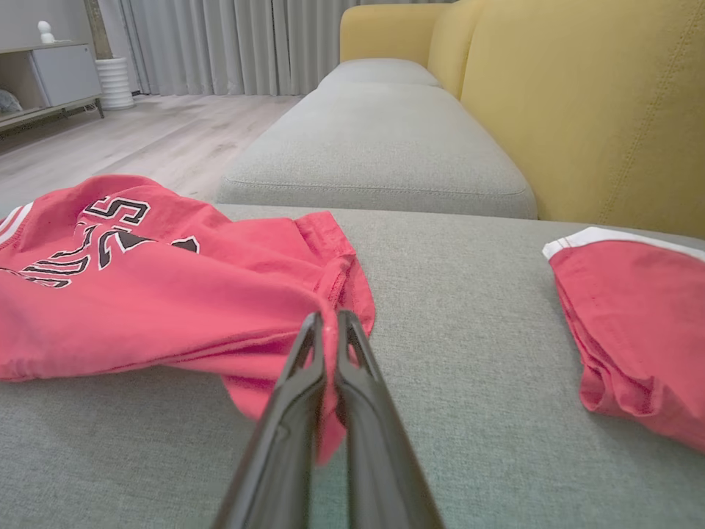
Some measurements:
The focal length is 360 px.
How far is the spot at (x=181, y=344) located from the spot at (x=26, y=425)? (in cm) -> Roughly 11 centimeters.
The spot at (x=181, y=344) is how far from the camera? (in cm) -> Maybe 15 centimeters.
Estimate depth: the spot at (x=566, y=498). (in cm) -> 15 centimeters.
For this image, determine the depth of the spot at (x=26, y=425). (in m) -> Somewhere near 0.17 meters.
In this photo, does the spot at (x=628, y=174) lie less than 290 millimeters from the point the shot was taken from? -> No
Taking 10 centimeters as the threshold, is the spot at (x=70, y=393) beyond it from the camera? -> Yes
